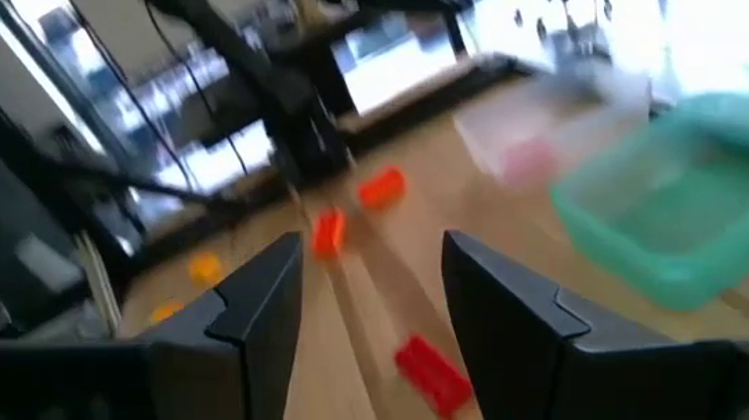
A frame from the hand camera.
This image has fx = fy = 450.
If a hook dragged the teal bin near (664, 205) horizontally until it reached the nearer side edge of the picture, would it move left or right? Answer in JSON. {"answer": "right"}
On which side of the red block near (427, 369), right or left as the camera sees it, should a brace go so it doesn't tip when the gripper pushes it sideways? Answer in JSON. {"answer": "right"}
